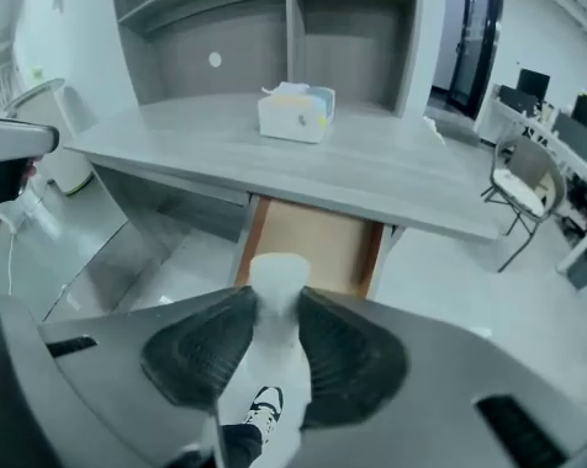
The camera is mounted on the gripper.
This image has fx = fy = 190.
Q1. Could you estimate how far the surface at [257, 49] is from the camera? Reply in plain English.
A1. Seen from the camera, the surface at [257, 49] lies at a depth of 14.2 inches.

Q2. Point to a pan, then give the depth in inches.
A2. I'd need a view that shows the pan, and this one doesn't.

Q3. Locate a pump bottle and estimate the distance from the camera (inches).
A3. I can't find the pump bottle in this picture.

Q4. Estimate the real-world distance between the surface at [114, 206] and the open wooden drawer located at [313, 242]. Reply in plain English.
A4. The Euclidean distance from the surface at [114, 206] to the open wooden drawer located at [313, 242] measures 39.7 inches.

Q5. Point to a grey desk, then give the depth in inches.
A5. [286, 163], 7.7 inches

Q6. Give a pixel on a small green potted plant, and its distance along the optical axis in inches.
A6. No small green potted plant in view, so I can't say.

Q7. Give a pixel on a tissue box, and its distance along the optical axis in inches.
A7. [297, 116], 8.0 inches

Q8. The surface at [162, 100]: less than 40 inches from camera? True or false?
A8. True

